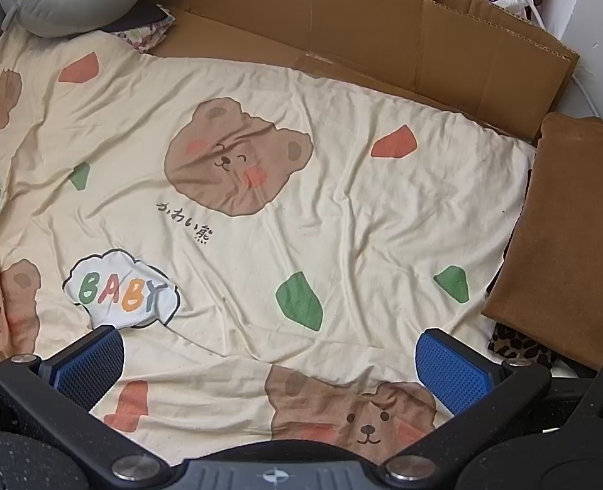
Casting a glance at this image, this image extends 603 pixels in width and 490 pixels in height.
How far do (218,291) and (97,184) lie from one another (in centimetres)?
26.9

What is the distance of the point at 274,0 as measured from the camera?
0.76 m

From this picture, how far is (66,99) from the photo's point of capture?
2.317 ft

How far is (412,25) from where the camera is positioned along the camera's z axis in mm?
661

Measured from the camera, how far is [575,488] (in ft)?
0.15

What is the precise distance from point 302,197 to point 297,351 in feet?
0.74

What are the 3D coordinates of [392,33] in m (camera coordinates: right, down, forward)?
(0.154, -0.347, 0.694)

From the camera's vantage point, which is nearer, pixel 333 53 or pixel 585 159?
pixel 585 159

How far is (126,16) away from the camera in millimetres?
776

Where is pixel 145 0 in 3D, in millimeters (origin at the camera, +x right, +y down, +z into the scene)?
(-317, -502, 811)

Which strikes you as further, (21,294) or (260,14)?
(260,14)

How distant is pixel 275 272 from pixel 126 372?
23.5cm

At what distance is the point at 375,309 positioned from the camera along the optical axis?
58.6 centimetres

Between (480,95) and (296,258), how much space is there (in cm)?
40.4

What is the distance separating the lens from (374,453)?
49.8 cm

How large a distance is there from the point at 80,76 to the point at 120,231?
1.055 ft

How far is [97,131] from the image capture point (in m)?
0.70

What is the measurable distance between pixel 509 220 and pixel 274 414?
16.78 inches

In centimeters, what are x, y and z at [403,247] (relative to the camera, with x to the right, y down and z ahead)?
(14.0, 0.4, 62.5)

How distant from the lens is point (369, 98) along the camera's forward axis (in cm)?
74.8

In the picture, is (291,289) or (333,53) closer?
(291,289)
